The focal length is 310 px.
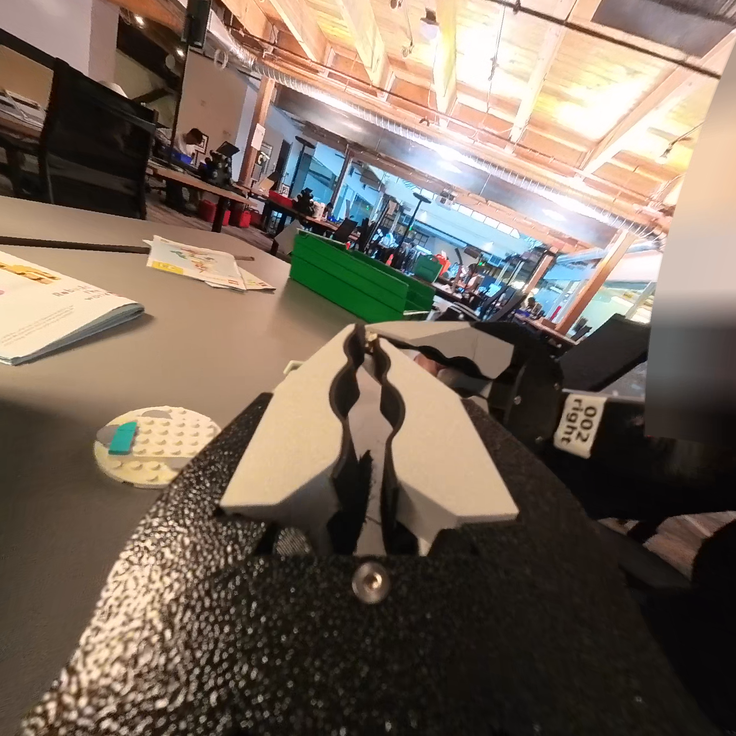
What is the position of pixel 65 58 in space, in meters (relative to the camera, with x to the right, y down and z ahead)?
(-4.707, -4.826, 4.809)

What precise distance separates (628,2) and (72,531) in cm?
311.8

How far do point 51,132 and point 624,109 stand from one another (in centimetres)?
557.5

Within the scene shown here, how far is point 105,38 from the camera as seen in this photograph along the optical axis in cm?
495.6

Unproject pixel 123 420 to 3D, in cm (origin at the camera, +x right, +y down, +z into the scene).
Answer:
(-14.2, 3.0, 18.0)

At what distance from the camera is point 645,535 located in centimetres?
69.4

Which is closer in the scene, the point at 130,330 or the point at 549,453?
the point at 549,453

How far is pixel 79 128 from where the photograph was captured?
1.467m

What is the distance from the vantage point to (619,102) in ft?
12.214

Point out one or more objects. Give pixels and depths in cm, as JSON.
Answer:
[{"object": "green bin", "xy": [358, 278], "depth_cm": 60.9}, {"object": "round white studded plate", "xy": [157, 446], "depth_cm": 17.1}, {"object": "teal tile", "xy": [122, 439], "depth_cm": 16.3}, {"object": "open booklet", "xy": [51, 314], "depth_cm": 22.5}]

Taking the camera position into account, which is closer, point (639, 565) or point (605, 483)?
point (605, 483)

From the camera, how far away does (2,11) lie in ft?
13.427

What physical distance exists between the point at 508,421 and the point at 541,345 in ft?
0.181

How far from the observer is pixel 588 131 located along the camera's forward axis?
172.73 inches

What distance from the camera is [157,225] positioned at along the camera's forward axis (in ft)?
1.997

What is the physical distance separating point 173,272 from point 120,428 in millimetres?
330

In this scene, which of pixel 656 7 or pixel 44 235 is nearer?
pixel 44 235

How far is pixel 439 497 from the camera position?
6.7cm
